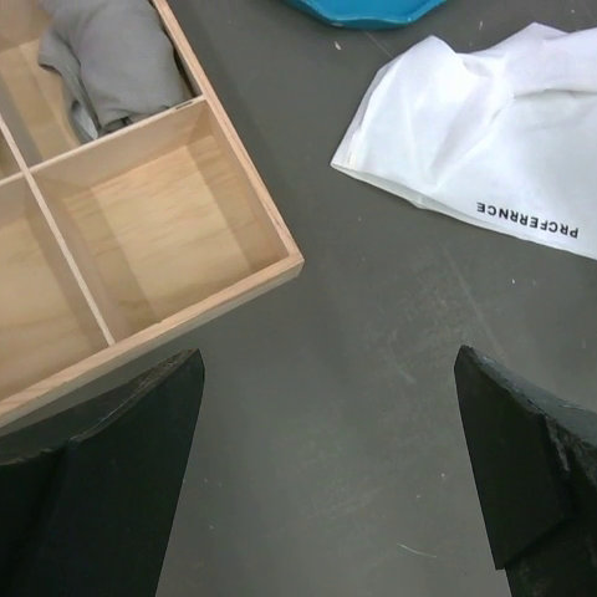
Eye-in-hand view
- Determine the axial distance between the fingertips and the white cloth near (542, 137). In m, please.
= 0.244
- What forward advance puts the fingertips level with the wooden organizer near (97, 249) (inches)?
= 5.5
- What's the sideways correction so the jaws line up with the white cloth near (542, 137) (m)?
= right 0.160
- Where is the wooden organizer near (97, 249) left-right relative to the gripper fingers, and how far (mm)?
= left 146
